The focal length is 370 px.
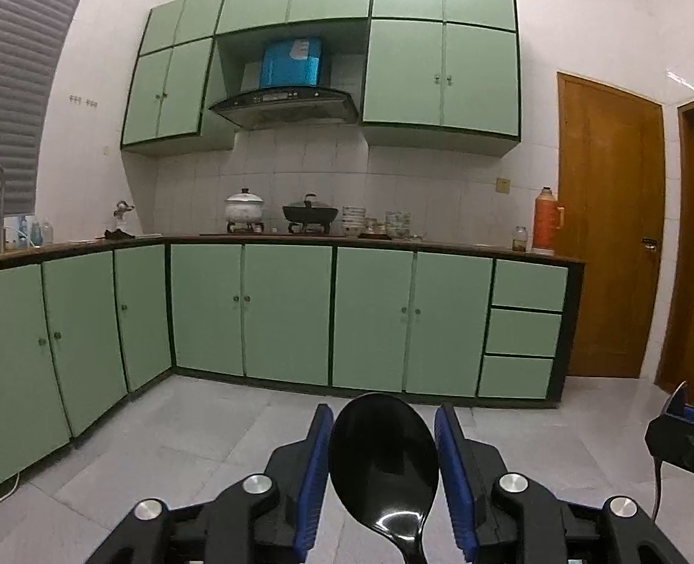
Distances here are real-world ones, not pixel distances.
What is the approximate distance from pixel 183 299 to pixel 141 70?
1571 millimetres

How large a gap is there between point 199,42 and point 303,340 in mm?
1905

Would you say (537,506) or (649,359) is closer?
(537,506)

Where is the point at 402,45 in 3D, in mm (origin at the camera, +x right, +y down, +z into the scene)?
(250, -1229, 1626)

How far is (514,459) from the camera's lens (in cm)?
125.8

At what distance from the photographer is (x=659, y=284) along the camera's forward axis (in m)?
1.941

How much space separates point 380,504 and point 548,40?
9.154ft

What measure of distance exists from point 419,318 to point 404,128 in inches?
37.28

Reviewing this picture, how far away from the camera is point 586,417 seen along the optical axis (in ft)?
5.079

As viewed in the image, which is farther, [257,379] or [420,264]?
[257,379]

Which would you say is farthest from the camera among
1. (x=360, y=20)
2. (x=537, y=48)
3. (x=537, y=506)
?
(x=537, y=48)

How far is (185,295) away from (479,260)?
1.528 meters

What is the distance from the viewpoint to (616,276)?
6.582ft

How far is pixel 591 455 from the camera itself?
1.214 m

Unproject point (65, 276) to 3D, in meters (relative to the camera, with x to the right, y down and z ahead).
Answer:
(-1.098, -0.050, 1.142)

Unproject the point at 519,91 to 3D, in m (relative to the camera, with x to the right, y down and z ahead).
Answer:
(0.841, -0.994, 1.567)

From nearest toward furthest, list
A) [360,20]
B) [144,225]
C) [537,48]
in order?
[360,20]
[537,48]
[144,225]

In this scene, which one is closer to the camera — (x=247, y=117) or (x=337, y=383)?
(x=337, y=383)

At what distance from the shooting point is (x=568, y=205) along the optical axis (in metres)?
2.008

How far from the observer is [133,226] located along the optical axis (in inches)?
87.05

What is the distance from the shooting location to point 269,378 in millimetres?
1893

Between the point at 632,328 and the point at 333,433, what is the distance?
2.767 metres

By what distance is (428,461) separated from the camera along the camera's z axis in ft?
0.353
